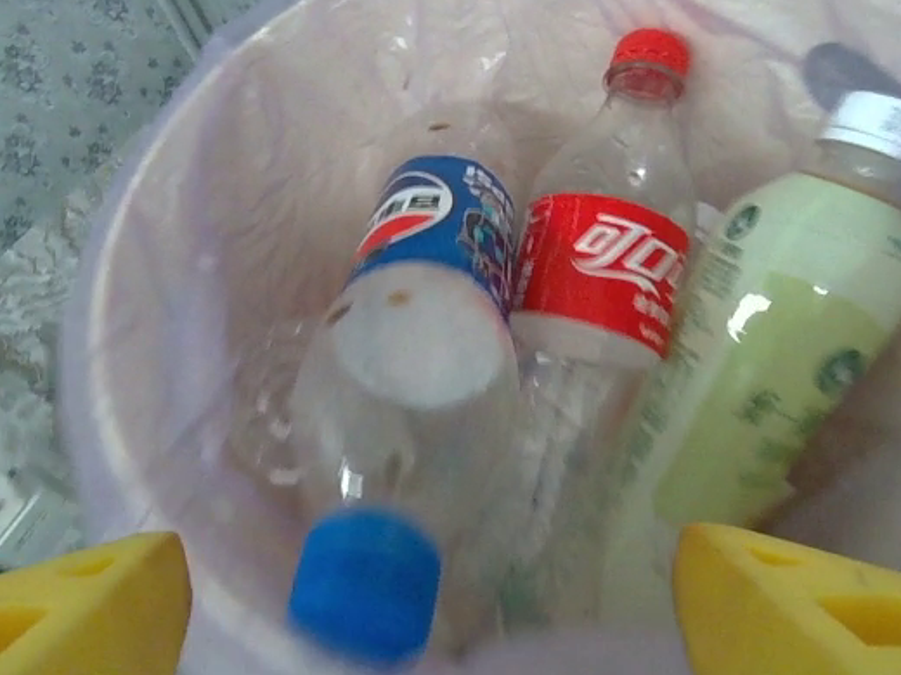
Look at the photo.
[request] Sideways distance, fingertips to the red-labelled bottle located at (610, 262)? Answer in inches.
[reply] Right by 2.4 in
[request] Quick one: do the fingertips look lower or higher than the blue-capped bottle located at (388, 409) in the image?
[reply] Lower
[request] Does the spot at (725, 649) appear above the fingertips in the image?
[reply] No
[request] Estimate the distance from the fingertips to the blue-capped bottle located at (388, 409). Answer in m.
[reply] 0.078 m
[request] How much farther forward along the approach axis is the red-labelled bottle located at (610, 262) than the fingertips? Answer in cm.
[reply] 13.8 cm
